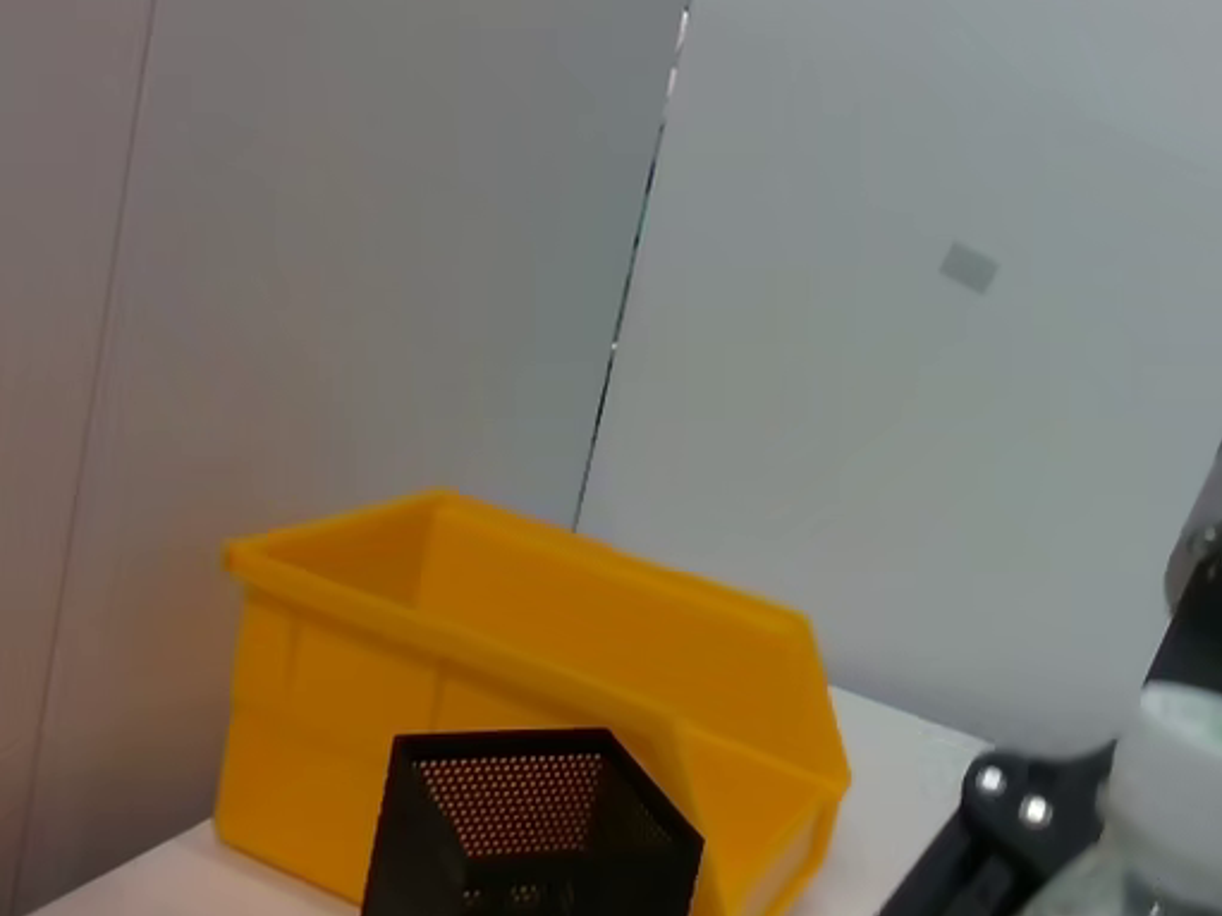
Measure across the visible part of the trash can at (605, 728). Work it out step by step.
Physical size ≈ 24.0 cm
Endpoints: (232, 670), (848, 766)
Size in pixels = √((848 - 232)² + (766 - 670)²) = 623 px
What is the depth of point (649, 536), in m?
0.90
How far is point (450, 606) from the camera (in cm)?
63.8
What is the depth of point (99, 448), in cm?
52.0
